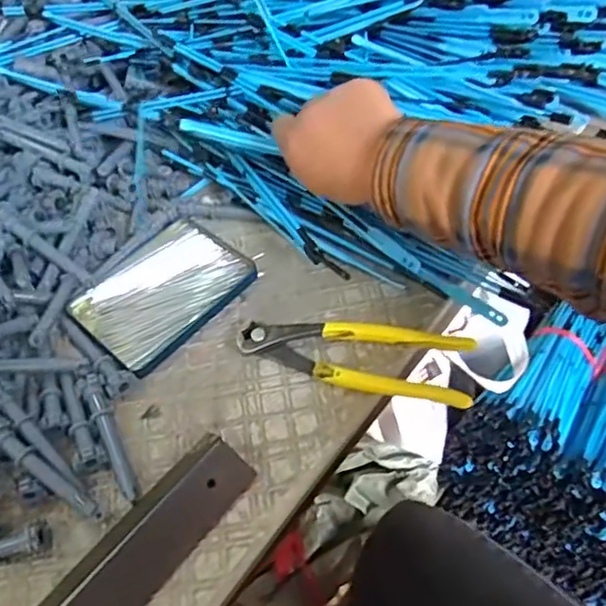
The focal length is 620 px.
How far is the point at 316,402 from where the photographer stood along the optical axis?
42.6cm

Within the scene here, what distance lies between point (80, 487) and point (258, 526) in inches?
4.80

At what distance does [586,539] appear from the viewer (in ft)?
2.794

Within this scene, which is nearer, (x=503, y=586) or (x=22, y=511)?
(x=22, y=511)

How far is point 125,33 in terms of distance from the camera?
0.607 m

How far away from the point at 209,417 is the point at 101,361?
93 millimetres

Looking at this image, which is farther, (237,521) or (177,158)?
(177,158)

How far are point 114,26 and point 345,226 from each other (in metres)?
0.336

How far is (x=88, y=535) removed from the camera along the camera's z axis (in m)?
0.389

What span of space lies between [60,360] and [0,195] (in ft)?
0.603

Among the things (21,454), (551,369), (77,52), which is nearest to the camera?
(21,454)

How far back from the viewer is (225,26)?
57.9 centimetres

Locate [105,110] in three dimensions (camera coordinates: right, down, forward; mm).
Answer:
(-176, -171, 549)

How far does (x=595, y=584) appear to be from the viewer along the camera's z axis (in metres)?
0.907

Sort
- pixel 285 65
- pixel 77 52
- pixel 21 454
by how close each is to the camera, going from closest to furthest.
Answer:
pixel 21 454 < pixel 285 65 < pixel 77 52

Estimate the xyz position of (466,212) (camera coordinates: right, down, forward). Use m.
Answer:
(0.092, -0.051, 0.345)

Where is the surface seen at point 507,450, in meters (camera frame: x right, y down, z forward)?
(0.276, 0.199, 0.829)

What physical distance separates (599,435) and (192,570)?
1.941 ft

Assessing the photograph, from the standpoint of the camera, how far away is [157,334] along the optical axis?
0.472 m

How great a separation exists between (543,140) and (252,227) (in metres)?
0.267

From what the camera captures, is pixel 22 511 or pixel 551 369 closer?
pixel 22 511

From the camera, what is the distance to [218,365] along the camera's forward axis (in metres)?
0.449

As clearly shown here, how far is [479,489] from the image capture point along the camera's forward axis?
0.942 m
